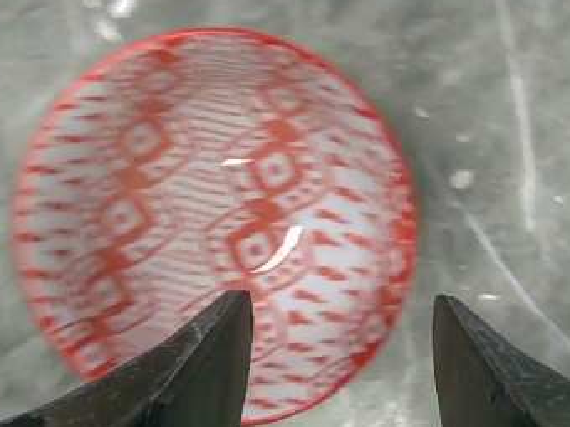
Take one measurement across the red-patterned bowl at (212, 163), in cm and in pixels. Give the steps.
Physical span ≈ 11.8 cm
Edges: (23, 159), (410, 276)
Span in the image = √((410 − 23)² + (276 − 159)²) = 404 px
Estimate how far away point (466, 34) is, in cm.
24.4
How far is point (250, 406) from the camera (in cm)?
20.3
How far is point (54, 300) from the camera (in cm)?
19.7
